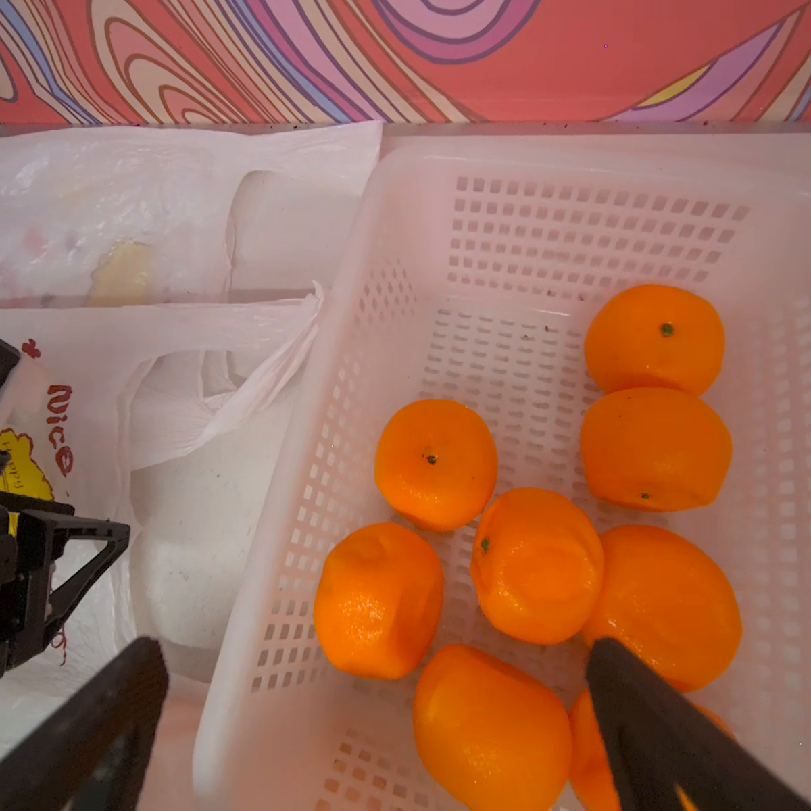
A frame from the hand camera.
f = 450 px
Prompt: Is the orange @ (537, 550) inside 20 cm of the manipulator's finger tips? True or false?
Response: True.

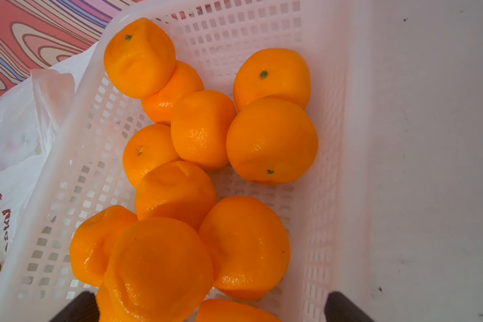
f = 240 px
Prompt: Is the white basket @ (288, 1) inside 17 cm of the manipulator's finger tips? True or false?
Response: False.

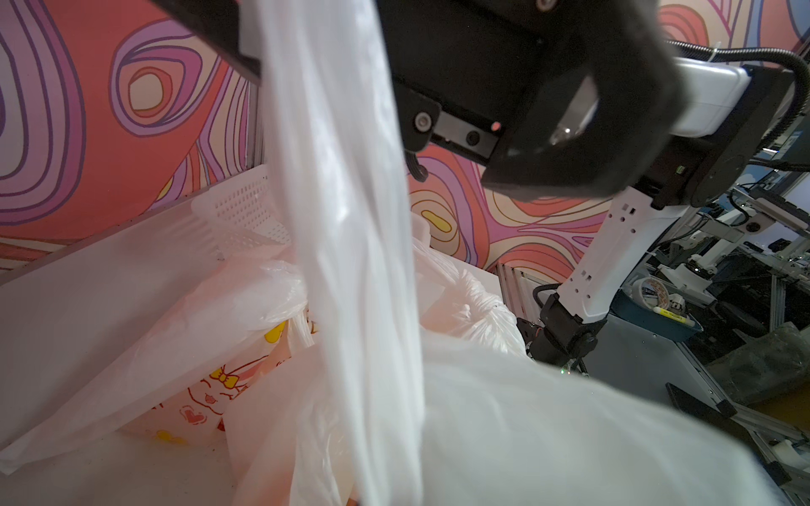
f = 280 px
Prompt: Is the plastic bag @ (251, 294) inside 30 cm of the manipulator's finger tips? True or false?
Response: True.

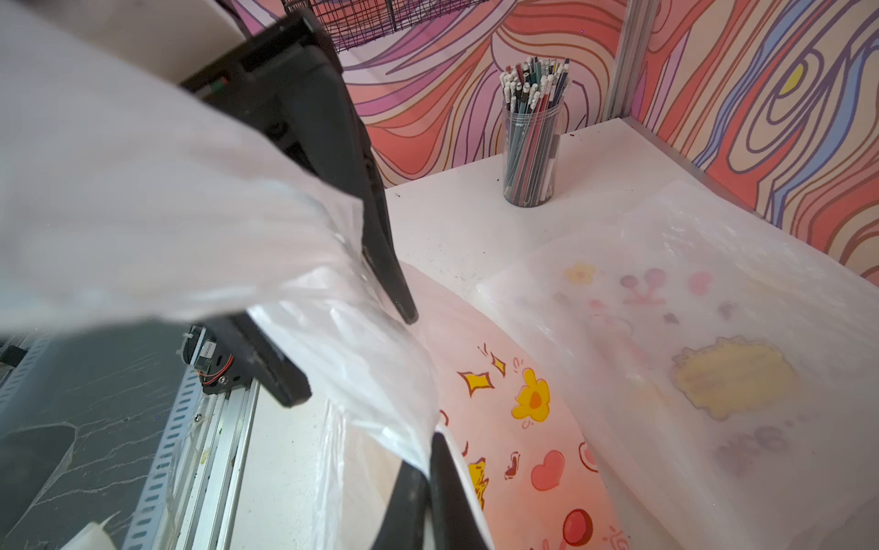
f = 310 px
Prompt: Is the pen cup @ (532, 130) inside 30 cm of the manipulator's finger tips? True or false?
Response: False.

